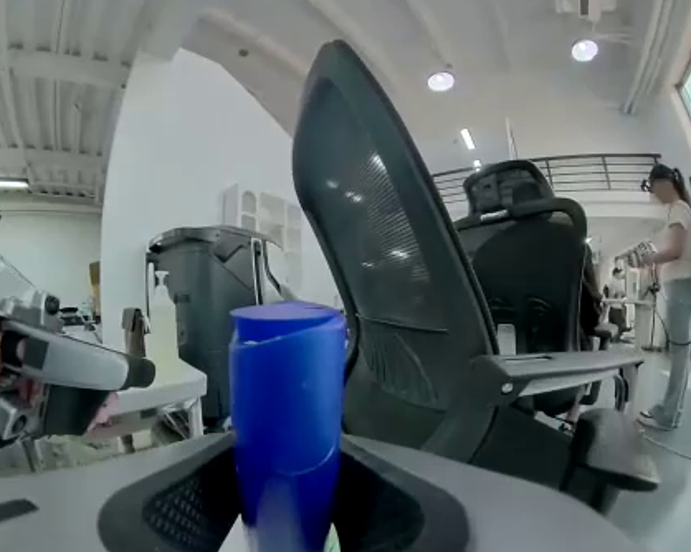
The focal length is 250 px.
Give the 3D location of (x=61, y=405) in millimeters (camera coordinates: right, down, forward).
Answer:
(-222, 97, 102)

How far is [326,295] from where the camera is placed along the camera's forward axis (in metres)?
3.50

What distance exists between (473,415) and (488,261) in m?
0.75

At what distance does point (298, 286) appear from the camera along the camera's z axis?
10.052ft

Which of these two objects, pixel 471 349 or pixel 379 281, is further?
pixel 379 281

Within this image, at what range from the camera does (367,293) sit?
0.41 metres

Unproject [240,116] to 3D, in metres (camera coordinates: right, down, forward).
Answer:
(-1.150, -1.959, 2.637)

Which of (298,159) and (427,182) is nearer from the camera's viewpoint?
(427,182)

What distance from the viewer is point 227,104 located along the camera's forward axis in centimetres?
247.9

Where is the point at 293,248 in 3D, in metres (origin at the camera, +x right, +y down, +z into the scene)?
(-0.631, -0.346, 3.057)

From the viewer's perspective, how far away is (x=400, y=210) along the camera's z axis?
254 mm

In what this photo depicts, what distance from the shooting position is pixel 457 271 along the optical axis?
0.714 ft

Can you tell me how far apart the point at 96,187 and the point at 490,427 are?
4426 millimetres

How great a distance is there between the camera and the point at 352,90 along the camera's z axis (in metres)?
0.22

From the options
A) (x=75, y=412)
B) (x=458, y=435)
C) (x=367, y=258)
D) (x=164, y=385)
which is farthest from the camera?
(x=164, y=385)

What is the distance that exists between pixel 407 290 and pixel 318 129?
0.23 m

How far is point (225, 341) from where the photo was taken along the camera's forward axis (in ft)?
3.36

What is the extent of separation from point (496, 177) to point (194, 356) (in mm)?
1348

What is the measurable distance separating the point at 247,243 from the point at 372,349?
93.8 centimetres

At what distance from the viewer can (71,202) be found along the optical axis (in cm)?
224.2

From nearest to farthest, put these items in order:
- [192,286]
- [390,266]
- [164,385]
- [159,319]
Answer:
[390,266] → [164,385] → [159,319] → [192,286]

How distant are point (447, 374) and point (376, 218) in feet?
0.64

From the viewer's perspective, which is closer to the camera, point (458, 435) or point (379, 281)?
point (458, 435)
